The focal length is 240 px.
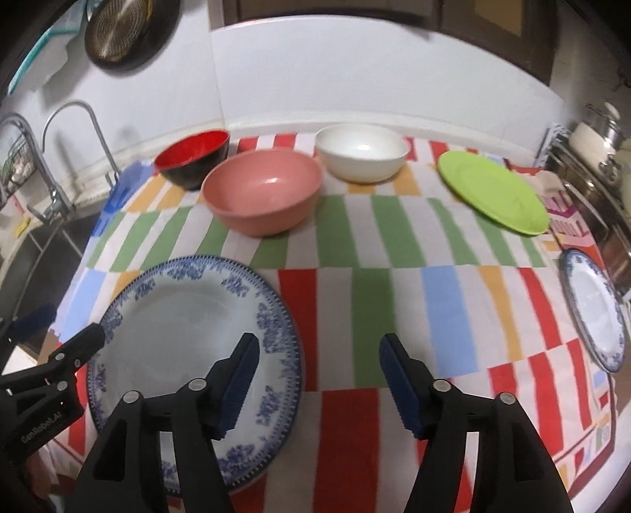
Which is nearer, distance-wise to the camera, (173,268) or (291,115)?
(173,268)

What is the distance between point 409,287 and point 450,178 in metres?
0.201

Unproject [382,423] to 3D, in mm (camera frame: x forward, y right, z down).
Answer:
(137, 43, 102)

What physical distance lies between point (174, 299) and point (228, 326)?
6.3 centimetres

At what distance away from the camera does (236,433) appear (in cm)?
12.8

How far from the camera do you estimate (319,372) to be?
161 millimetres

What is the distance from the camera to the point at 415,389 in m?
0.072

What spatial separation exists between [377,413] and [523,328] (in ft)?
0.545

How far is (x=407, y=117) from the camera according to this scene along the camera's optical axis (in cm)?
35.0

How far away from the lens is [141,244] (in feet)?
0.790

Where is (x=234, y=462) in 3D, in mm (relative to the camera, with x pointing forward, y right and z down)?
(110, -53, 118)

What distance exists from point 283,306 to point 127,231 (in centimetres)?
26.1

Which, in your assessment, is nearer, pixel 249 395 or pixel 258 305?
pixel 249 395

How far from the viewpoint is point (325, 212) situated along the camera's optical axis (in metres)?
0.261

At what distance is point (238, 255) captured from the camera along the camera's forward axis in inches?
8.87

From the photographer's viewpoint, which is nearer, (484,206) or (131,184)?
(484,206)

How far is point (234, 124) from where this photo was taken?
1.172 ft

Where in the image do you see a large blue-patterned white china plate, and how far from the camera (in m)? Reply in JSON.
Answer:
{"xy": [189, 339], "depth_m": 0.171}
